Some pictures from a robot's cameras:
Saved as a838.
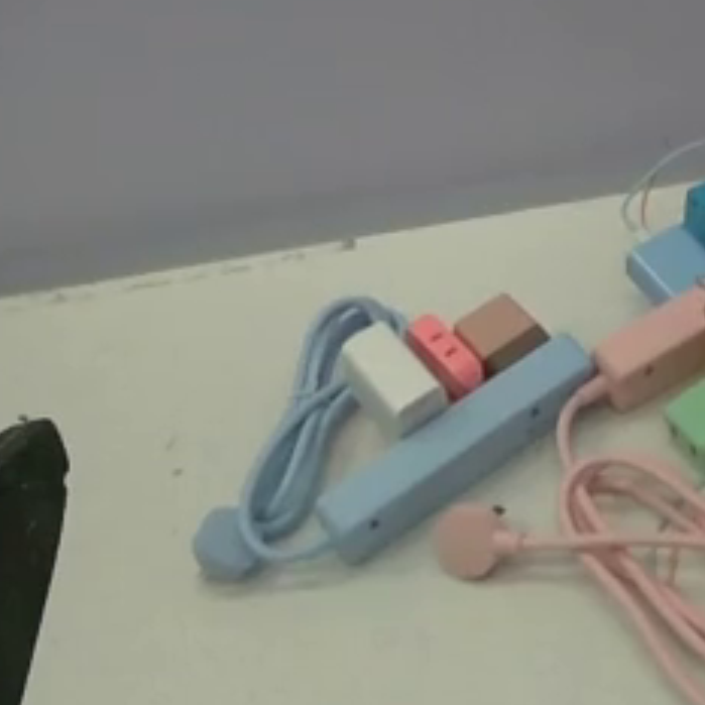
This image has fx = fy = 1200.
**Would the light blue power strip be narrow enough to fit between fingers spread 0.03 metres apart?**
No

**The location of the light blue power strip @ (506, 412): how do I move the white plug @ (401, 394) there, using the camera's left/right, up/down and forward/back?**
Right: 0.057 metres / down: 0.011 metres / forward: 0.014 metres

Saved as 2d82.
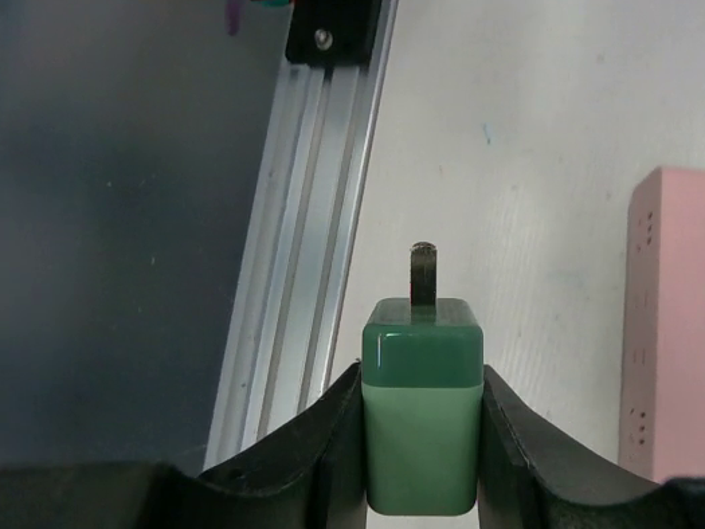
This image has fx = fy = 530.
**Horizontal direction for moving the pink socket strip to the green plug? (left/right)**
Left

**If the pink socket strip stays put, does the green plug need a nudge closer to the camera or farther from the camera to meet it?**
Farther

